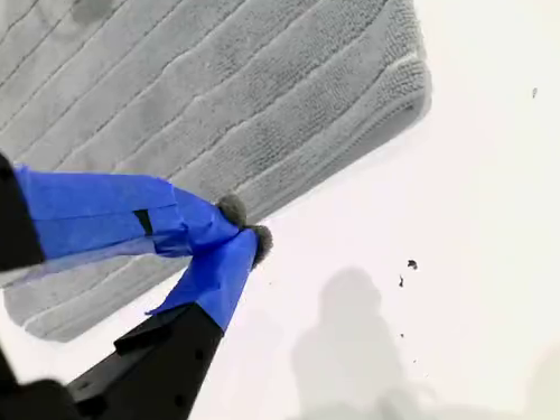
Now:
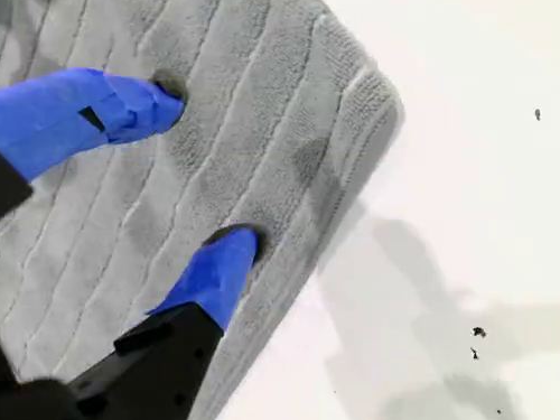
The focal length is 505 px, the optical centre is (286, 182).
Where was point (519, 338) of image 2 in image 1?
[450, 291]
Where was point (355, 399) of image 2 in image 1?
[289, 304]
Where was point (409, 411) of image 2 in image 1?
[331, 327]
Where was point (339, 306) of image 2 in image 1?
[307, 220]
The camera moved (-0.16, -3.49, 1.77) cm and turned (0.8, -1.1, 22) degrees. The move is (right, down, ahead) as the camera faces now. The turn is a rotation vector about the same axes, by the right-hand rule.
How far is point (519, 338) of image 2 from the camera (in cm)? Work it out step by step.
Same point in image 1: (450, 291)
Lens distortion: small
With the camera's turn undone = (450, 291) rotated by (-0.8, 1.1, -22) degrees = (492, 227)
Disparity in y = 227 − 338 = -111 px
Pixels from centre = 227 − 182 = 45 px
Depth = (focal length × move down − pixels from centre × move ahead) ÷ disparity = (505 × (-3.49) − 45 × 1.77) ÷ (-111) = (-1762.45 − 79.65) ÷ (-111) = -1842.1 ÷ (-111) = 16.6 cm
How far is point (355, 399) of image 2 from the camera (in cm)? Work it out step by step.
Same point in image 1: (289, 304)
Lens distortion: small
With the camera's turn undone = (289, 304) rotated by (-0.8, 1.1, -22) degrees = (346, 300)
Disparity in y = 300 − 399 = -99 px
Pixels from centre = 300 − 182 = 118 px
Depth = (focal length × move down − pixels from centre × move ahead) ÷ disparity = (505 × (-3.49) − 118 × 1.77) ÷ (-99) = (-1762.45 − 208.86) ÷ (-99) = -1971.31 ÷ (-99) = 19.9 cm
